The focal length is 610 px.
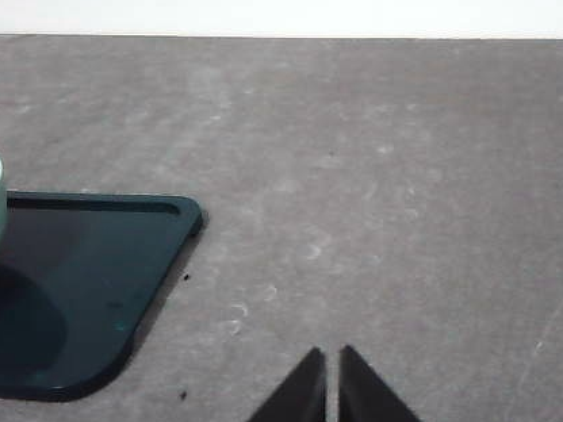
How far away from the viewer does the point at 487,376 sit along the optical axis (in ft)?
0.861

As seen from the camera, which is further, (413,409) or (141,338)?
(141,338)

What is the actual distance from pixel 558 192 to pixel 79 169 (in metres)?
0.339

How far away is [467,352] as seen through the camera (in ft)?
0.904

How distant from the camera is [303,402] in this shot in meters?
0.097

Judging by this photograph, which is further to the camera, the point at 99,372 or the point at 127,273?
the point at 127,273

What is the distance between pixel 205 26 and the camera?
724mm

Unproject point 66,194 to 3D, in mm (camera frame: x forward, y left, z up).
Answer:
(424, 143, 11)

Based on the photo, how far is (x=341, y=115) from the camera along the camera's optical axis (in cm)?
51.7

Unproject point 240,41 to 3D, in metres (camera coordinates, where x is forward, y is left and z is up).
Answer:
(0.716, 0.047, 0.197)

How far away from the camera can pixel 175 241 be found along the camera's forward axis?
362mm

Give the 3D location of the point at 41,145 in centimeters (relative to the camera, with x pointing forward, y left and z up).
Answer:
(50.7, 19.1, 5.2)

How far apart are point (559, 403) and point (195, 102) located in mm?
413

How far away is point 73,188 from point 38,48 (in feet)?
1.214

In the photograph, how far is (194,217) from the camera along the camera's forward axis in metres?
0.381

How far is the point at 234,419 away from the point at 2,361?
11.7 centimetres

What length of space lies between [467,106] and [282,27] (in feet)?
0.896

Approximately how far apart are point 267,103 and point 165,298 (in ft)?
0.875

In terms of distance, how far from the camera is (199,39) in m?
0.725

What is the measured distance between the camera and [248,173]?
1.448ft

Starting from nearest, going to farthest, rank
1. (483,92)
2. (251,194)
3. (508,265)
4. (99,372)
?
(99,372), (508,265), (251,194), (483,92)

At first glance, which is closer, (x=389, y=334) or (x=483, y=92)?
(x=389, y=334)

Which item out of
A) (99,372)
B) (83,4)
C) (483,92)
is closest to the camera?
(99,372)
